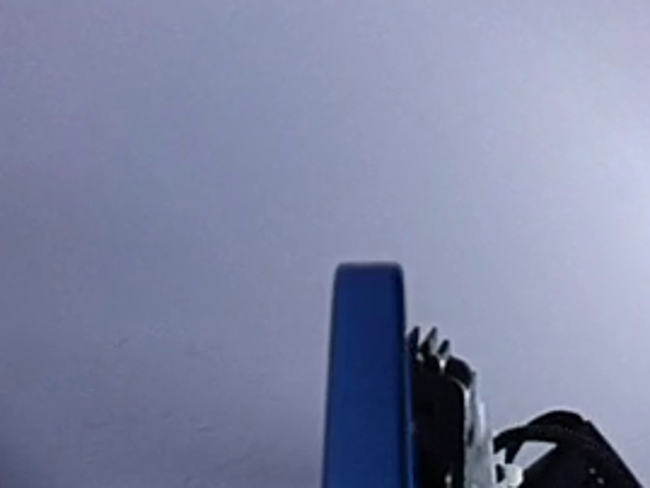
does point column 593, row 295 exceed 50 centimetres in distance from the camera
Yes

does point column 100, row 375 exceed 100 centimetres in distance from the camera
No

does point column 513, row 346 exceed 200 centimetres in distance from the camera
No

